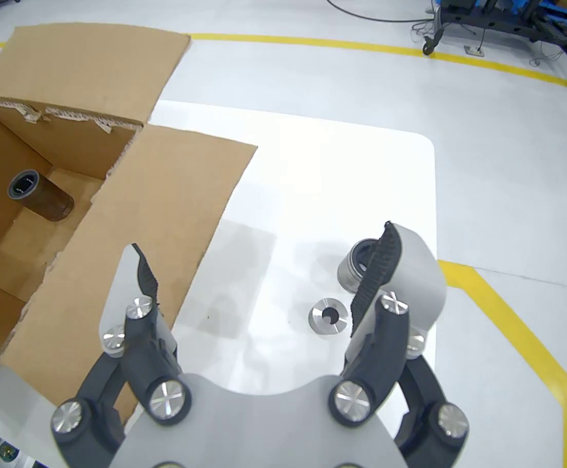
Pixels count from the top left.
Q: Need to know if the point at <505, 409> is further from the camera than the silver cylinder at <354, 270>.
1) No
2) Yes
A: 2)
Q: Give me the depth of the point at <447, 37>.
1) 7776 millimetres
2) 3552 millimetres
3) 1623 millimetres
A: 3)
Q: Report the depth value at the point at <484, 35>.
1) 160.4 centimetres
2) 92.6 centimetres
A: 1)
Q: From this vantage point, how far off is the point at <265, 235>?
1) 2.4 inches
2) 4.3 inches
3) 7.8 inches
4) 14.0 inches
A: 4)
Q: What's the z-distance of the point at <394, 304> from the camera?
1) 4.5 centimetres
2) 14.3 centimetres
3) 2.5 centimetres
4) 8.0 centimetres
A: 4)
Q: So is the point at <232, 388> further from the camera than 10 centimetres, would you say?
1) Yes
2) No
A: 1)
